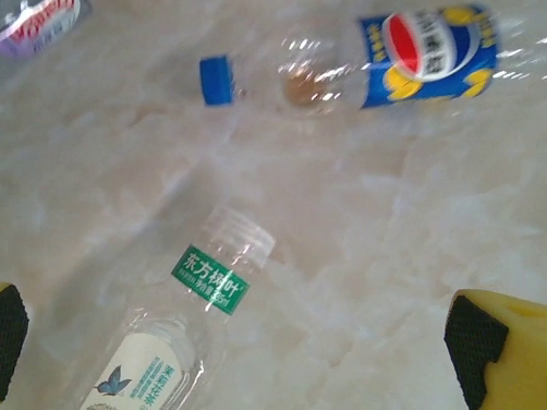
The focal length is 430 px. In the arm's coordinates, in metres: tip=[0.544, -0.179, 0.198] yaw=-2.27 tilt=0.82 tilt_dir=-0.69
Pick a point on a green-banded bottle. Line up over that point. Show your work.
Green-banded bottle: pixel (206, 290)
Where the gripper would land: (235, 311)
Error right in the image ≈ -0.015 m
Error up in the image ≈ 0.010 m
Image right, in the arm's axes = (cos(yaw), sin(yaw)) = (cos(-2.27), sin(-2.27)) = (-0.644, -0.765)
Image up, in the arm's axes = (-sin(yaw), cos(yaw)) = (0.765, -0.644)
Move = error right × image right + error up × image up = -0.015 × (-0.644, -0.765) + 0.010 × (0.765, -0.644) = (0.017, 0.005) m
Goal = tip + move = (0.544, -0.179) + (0.017, 0.005) = (0.561, -0.174) m
Distance to move = √(0.017² + 0.005²) = 0.018 m
Lined up to begin with (within 0.02 m)? 0.018 < 0.02, so yes
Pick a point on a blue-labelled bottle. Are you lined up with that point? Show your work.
Blue-labelled bottle: pixel (424, 56)
Where the gripper would land: (235, 311)
Error right in the image ≈ 0.106 m
Error up in the image ≈ 0.136 m
Image right, in the arm's axes = (cos(yaw), sin(yaw)) = (cos(-2.27), sin(-2.27)) = (-0.644, -0.765)
Image up, in the arm's axes = (-sin(yaw), cos(yaw)) = (0.765, -0.644)
Move = error right × image right + error up × image up = 0.106 × (-0.644, -0.765) + 0.136 × (0.765, -0.644) = (0.036, -0.169) m
Goal = tip + move = (0.544, -0.179) + (0.036, -0.169) = (0.580, -0.348) m
Distance to move = √(0.036² + (-0.169)²) = 0.173 m
Lined up (within 0.02 m)? 0.173 ≥ 0.02, so no
